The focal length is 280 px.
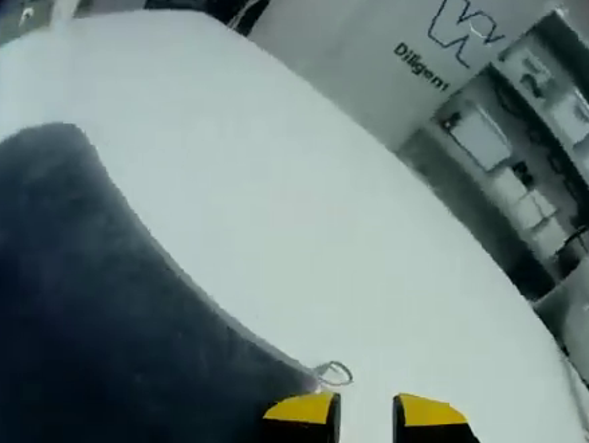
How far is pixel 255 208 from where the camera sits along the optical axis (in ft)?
0.887

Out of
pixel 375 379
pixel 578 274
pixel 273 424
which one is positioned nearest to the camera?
pixel 273 424

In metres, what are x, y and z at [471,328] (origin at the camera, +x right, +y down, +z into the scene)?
(0.240, 0.144, 0.313)

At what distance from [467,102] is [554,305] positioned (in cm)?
152.8

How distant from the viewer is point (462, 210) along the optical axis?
6.557 feet

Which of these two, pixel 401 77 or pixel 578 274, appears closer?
pixel 578 274

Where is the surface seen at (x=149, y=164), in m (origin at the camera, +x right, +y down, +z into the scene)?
(-0.140, -0.057, 0.241)

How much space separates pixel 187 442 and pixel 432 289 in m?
0.326

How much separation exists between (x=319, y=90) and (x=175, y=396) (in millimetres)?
2425

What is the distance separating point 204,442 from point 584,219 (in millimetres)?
2700

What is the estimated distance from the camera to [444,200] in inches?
80.87

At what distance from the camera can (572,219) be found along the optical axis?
1480 millimetres

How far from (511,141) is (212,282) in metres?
2.257

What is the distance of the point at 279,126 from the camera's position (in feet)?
1.291

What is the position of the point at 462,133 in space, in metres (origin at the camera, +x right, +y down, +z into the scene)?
(1.020, -0.604, 1.517)

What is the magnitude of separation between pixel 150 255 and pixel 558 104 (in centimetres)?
172.2

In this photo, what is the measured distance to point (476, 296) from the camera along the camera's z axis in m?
0.376

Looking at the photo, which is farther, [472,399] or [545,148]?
[545,148]

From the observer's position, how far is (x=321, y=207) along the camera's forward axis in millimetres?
320

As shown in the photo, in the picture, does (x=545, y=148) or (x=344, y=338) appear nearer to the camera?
(x=344, y=338)

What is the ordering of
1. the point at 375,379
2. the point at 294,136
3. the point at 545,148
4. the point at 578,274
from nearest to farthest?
the point at 375,379 < the point at 294,136 < the point at 578,274 < the point at 545,148

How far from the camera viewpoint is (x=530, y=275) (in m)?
1.816

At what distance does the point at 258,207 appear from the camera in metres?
0.273
